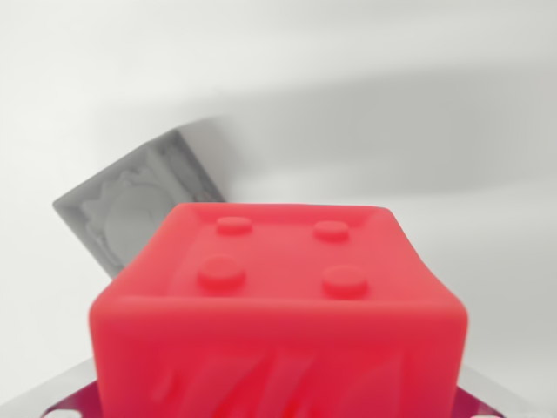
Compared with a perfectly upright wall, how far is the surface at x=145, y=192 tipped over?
89°

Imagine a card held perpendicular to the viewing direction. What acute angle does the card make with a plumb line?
73°

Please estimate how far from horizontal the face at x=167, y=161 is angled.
87°

